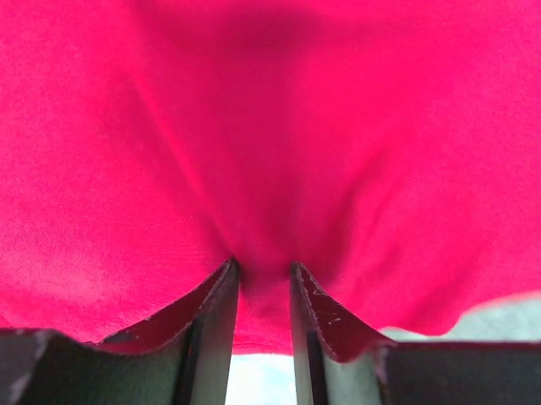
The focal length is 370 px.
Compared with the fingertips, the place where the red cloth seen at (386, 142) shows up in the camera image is higher.
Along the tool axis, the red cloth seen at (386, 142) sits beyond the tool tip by 26 mm.
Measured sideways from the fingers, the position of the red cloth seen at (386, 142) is 44 mm to the right.
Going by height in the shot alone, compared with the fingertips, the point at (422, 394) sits lower.
